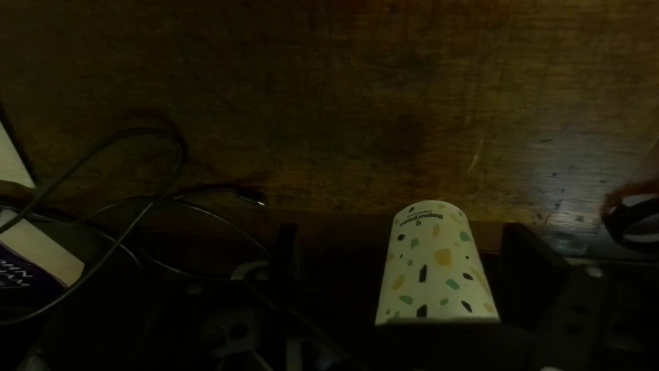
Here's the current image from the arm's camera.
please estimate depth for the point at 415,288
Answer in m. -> 0.236 metres
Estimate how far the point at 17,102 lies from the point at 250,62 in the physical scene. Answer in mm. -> 195 millimetres
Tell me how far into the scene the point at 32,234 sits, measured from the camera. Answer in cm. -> 41.0 centimetres
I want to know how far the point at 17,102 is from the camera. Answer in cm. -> 28.8 centimetres
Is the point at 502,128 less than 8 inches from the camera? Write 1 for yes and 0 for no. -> 0
